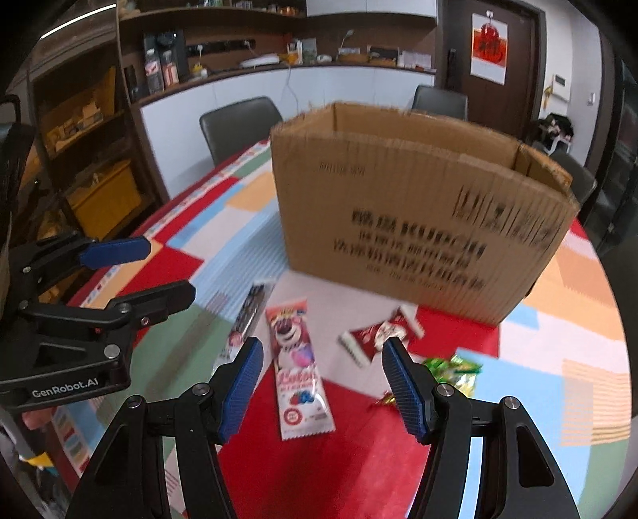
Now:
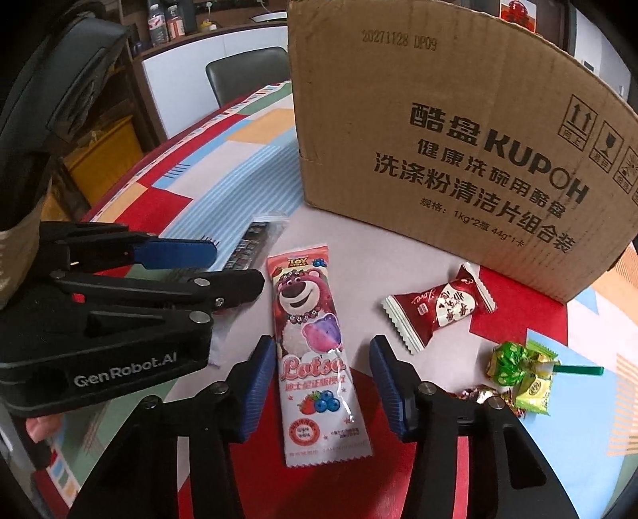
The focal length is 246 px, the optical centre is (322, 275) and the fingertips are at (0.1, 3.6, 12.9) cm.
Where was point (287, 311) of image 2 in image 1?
[280, 343]
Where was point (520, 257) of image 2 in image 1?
[445, 297]
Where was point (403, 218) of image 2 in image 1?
[357, 277]
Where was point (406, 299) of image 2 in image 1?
[356, 333]
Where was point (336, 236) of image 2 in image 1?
[312, 290]
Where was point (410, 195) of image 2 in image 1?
[359, 264]
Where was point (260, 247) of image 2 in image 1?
[260, 302]
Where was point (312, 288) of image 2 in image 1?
[296, 328]
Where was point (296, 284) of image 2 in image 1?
[286, 326]
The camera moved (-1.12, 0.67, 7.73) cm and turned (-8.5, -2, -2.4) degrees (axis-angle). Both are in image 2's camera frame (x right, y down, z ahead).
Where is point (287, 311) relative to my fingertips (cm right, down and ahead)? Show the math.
In image 1: (280, 343)
Lens distortion: small
Corrected for the turn = (280, 343) rotated by (8.5, 2, 2.4) degrees = (288, 303)
Parallax in y = 303 - 311 = -8 px, too small to triangulate
Depth ≈ 12.8 cm
Right of the camera = (x - centre x) * depth / focal length = (287 - 322) * 12.8 / 246 = -1.8 cm
Down from the camera = (y - centre y) * depth / focal length = (311 - 275) * 12.8 / 246 = 1.9 cm
From the fingertips = (right, down, depth) - fingertips = (-1.8, 1.9, 12.8) - (0.1, 3.6, 12.9) = (-1.9, -1.7, -0.1) cm
Would closing now pinch that exact spot? maybe
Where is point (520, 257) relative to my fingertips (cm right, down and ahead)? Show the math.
In image 1: (445, 297)
Lens distortion: too large to triangulate
Depth ≈ 12.0 cm
Right of the camera ≈ 12.7 cm
Down from the camera ≈ -1.1 cm
From the fingertips = (right, down, depth) - fingertips = (12.7, -1.1, 12.0) - (0.1, 3.6, 12.9) = (12.6, -4.7, -0.9) cm
Would closing now pinch that exact spot? no
